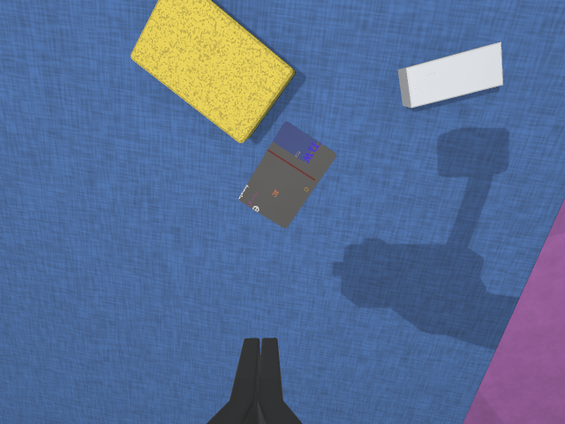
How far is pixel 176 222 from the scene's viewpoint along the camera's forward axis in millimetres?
335

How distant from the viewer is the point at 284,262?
1.107 ft

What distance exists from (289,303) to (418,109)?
0.221 m

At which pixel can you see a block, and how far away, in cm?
[452,76], 23.6 cm

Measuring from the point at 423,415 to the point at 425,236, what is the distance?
0.226m

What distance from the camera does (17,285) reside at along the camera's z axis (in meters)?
0.387

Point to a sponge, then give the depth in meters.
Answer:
(212,64), 0.251 meters

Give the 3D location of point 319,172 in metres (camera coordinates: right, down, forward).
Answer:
(0.033, -0.035, 0.301)

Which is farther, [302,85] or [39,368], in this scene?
[39,368]

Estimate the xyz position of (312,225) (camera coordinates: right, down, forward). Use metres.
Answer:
(0.029, 0.013, 0.320)

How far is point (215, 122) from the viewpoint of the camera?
26.6cm

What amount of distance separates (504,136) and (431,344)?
216 mm

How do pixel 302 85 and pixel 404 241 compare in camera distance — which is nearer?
pixel 302 85

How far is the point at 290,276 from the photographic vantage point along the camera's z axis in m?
0.343

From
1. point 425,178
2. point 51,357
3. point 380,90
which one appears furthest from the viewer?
point 51,357

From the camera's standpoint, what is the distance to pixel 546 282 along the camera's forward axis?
4.323 feet

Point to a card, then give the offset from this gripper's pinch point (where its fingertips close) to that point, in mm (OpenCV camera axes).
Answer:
(287, 175), offset (12, -89, 178)

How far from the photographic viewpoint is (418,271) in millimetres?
324

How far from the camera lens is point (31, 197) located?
344 mm

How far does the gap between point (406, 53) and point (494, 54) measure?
60 millimetres
